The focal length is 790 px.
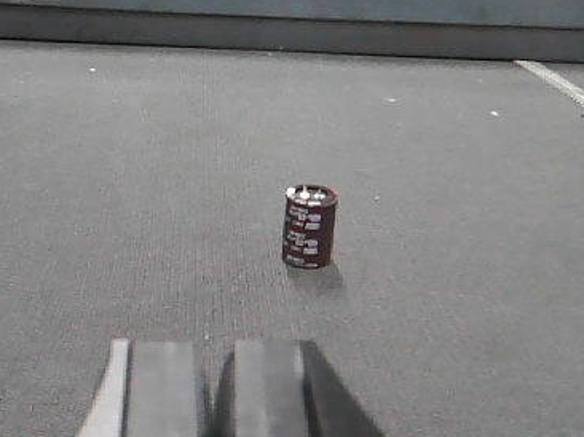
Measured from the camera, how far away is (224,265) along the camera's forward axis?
459 mm

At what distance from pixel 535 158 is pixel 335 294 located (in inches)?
11.52

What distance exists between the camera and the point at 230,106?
0.72 m

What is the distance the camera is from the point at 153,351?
105 mm

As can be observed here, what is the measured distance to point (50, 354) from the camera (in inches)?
14.44

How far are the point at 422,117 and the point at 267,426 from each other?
2.185 ft

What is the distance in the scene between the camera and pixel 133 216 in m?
0.51

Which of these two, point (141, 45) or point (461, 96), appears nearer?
point (461, 96)

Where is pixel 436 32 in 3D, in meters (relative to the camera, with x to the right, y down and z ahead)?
(0.167, -0.216, 0.930)

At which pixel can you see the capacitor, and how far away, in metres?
[310,228], 0.453 metres

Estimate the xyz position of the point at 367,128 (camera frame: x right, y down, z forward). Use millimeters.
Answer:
(66, -79, 698)

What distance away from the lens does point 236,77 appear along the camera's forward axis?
809mm

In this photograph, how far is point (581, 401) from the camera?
38.1cm

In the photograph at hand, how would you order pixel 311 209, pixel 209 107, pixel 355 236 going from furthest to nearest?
pixel 209 107 → pixel 355 236 → pixel 311 209

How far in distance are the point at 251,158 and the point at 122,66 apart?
0.28m

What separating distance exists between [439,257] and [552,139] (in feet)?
0.89

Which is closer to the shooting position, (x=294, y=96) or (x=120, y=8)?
(x=294, y=96)

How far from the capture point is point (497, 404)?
0.37 m
